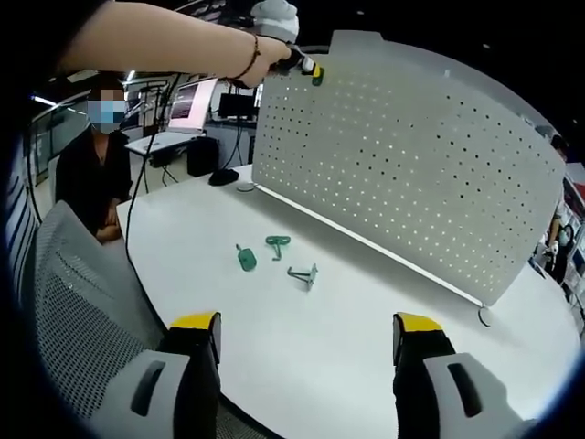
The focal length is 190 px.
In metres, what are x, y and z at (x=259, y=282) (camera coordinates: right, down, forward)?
(-0.065, 0.084, 0.267)

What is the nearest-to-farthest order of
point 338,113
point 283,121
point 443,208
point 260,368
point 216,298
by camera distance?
point 260,368, point 216,298, point 443,208, point 338,113, point 283,121

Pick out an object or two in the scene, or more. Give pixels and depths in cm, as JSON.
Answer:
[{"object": "board", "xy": [403, 165], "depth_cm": 29.8}, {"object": "counter", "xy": [347, 319], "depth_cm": 23.6}]

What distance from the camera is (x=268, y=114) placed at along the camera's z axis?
0.426 m

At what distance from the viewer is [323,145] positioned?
1.236 ft

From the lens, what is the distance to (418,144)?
267 millimetres

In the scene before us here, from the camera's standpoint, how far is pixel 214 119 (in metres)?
2.465

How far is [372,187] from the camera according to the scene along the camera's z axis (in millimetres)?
348

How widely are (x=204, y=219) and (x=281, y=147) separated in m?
0.245

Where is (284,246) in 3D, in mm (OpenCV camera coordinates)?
(-34, 40, 345)

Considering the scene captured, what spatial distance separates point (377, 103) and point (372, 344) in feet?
1.253

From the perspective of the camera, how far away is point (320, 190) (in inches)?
16.54

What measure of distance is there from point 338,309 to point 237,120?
9.793ft

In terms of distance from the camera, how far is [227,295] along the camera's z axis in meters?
0.235

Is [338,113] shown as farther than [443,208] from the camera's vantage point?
Yes

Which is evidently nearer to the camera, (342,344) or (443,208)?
(342,344)

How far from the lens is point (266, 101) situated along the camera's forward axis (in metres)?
0.413

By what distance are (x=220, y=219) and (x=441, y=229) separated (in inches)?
17.09
